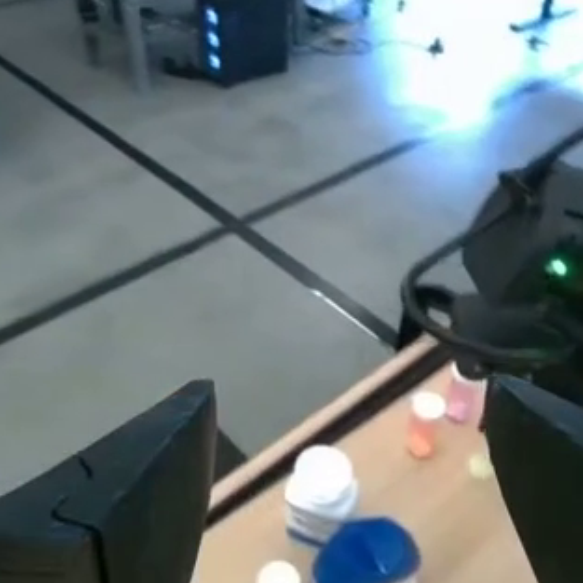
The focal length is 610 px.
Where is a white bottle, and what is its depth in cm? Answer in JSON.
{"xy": [323, 487], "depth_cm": 41.0}
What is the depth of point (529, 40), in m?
4.034
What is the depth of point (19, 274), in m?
2.154
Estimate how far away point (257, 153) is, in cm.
283.3
